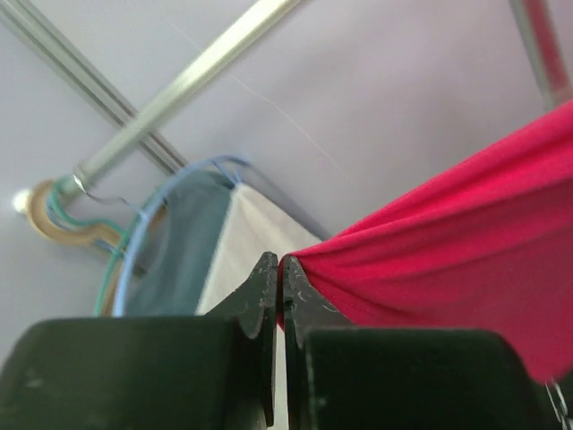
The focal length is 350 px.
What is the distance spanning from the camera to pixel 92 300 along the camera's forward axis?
1.311ft

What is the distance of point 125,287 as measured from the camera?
1.092 ft

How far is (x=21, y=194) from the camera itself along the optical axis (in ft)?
1.205

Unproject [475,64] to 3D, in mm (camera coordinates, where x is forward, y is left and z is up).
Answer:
(446, -243, 198)

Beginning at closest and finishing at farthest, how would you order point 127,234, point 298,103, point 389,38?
point 127,234
point 389,38
point 298,103

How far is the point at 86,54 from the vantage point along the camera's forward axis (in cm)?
47.9

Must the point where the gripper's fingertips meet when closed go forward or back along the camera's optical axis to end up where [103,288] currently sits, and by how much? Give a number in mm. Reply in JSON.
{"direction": "forward", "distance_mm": 212}

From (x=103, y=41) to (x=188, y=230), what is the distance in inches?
10.98

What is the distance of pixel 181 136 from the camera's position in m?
0.560

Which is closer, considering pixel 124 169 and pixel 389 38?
pixel 389 38

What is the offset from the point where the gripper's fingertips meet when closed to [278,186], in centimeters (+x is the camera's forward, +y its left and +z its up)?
(46.4, 1.4, 7.5)

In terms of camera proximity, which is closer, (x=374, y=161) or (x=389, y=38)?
(x=389, y=38)

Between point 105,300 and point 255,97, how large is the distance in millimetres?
330

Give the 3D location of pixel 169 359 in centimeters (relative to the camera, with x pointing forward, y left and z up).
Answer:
(3.7, 1.2, -1.5)

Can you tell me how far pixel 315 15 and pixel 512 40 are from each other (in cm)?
24.4

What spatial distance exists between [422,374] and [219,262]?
42.4cm

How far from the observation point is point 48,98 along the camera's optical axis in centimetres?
45.0

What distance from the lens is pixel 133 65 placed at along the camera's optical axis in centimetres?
48.4

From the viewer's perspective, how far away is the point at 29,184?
392 mm

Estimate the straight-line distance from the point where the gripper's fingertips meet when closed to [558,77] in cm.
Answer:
27.6

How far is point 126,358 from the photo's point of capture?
0.103 ft

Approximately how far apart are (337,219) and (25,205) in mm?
472

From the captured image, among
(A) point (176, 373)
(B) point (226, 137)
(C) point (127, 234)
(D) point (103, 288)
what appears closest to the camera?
(A) point (176, 373)

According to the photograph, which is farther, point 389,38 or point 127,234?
point 389,38

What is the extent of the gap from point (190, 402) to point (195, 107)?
53.7cm

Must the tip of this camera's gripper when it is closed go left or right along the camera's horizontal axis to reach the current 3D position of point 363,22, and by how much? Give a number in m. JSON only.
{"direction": "right", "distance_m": 0.095}

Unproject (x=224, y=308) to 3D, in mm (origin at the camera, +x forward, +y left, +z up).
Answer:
(88, 16, -23)
